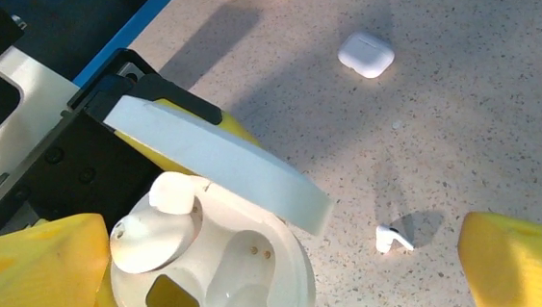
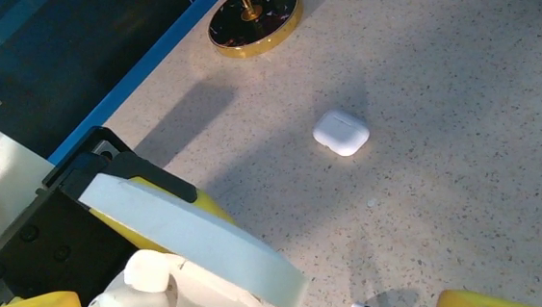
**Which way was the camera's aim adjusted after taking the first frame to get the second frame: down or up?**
up

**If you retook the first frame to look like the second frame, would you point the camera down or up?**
up

